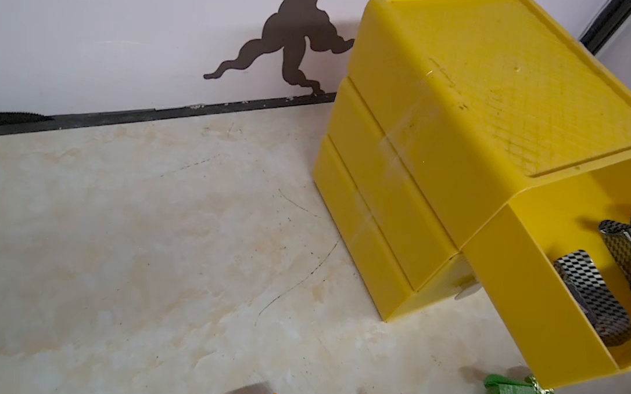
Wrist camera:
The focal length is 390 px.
[INFO] point column 463, row 70 depth: 12.6 in
[INFO] point column 35, row 69 depth: 17.9 in
[INFO] point column 359, row 393 depth: 14.7 in
[INFO] point column 312, row 199 depth: 19.5 in
[INFO] point column 65, row 313 depth: 13.7 in
[INFO] point column 63, row 329 depth: 13.4 in
[INFO] depth to point column 103, row 179: 17.4 in
[INFO] real distance point column 63, row 329 to point column 463, row 70: 16.0 in
